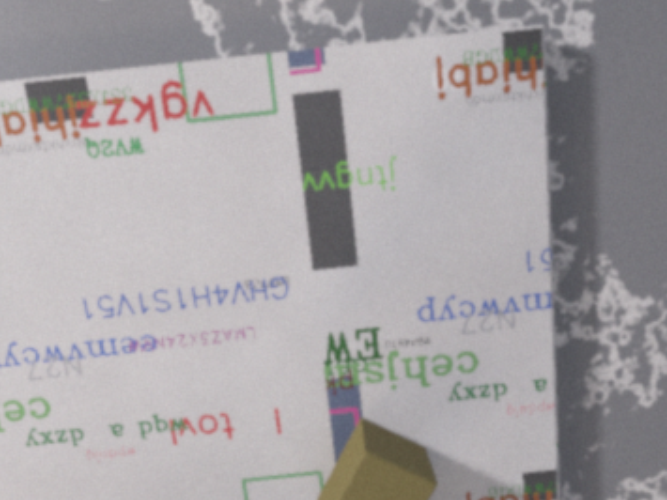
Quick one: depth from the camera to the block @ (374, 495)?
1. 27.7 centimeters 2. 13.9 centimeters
2
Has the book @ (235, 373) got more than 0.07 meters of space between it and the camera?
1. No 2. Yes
2
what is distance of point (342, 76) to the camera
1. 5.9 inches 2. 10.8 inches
1
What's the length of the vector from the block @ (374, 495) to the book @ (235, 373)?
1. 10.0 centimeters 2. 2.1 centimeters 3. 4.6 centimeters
3
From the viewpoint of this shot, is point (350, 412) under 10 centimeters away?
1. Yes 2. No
2
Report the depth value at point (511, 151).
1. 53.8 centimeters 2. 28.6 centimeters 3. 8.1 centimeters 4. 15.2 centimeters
4
